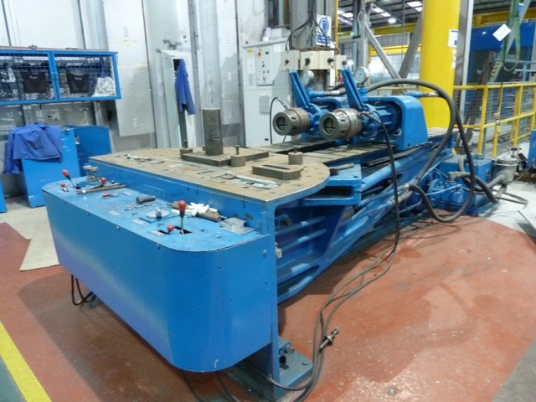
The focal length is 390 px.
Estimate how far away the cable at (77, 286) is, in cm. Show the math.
Edge pixels: (70, 275), (95, 297)
Physical size ≈ 25.0 cm
Size in pixels = √((95 − 70)² + (297 − 275)²) = 33 px
Distance from the camera = focal length × physical size / size in pixels = 390 × 25.0 / 33 = 295.5 cm
